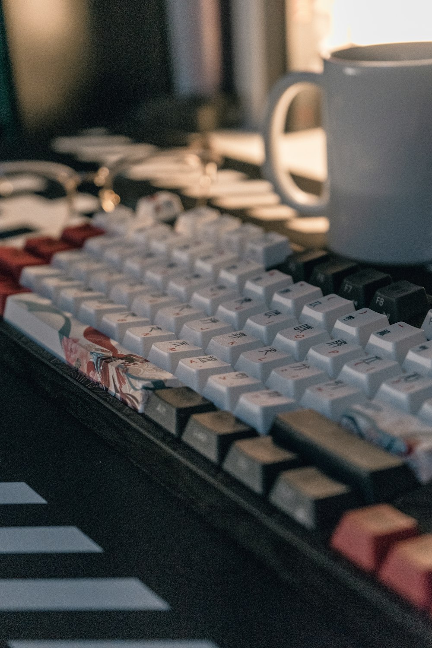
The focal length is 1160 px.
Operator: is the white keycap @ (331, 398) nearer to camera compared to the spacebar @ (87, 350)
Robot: yes
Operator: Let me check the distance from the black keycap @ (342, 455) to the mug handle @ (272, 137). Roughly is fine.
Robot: The black keycap @ (342, 455) and the mug handle @ (272, 137) sit about 25 cm from each other.
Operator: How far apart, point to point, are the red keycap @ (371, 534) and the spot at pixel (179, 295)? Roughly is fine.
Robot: Measured in 3D, the distance from the red keycap @ (371, 534) to the spot at pixel (179, 295) is 17 cm.
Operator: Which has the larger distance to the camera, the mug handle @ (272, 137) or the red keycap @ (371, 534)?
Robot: Checking the mug handle @ (272, 137) against the red keycap @ (371, 534), the farther from the camera turns out to be the mug handle.
